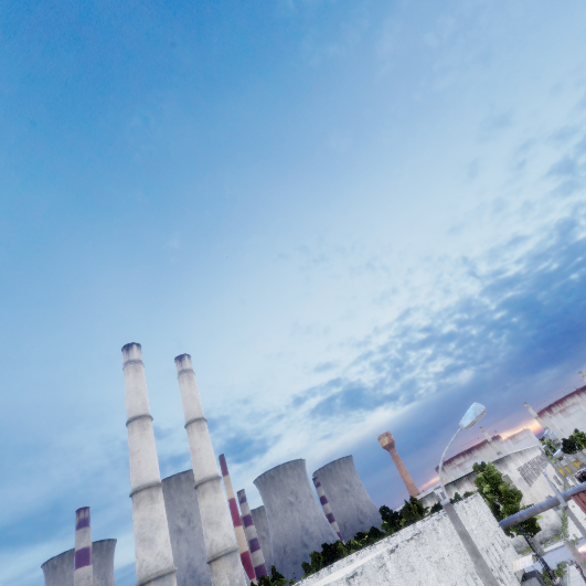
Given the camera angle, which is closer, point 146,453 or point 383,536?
point 146,453

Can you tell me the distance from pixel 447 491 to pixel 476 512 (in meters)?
28.8

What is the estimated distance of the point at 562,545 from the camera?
135 ft

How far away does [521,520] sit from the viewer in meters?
31.6

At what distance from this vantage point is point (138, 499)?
96.8ft

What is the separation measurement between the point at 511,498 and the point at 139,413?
37764 mm

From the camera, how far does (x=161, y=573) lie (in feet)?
87.0

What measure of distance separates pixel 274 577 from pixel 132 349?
3047 cm

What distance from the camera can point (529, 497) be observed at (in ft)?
159

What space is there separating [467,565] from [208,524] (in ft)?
72.6

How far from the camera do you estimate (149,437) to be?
33.0 m

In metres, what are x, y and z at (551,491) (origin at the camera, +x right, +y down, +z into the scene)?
(45.23, 35.36, 63.65)

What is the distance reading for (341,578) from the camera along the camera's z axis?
523 inches

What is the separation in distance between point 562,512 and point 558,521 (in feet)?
34.7

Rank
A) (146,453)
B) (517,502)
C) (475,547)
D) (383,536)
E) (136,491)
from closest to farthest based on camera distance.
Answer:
1. (475,547)
2. (136,491)
3. (146,453)
4. (517,502)
5. (383,536)

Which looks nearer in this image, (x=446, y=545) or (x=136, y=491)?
(x=446, y=545)

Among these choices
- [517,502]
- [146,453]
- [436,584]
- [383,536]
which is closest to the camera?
[436,584]

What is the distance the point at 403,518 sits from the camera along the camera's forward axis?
42.5 meters

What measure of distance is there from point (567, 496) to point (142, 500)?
35235 mm

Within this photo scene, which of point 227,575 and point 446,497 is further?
point 227,575

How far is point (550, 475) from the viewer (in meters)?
80.1

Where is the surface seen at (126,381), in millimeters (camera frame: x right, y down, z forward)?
(-17017, 9239, 36095)

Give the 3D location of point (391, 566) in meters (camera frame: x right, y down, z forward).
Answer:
(4.24, 12.04, 15.85)
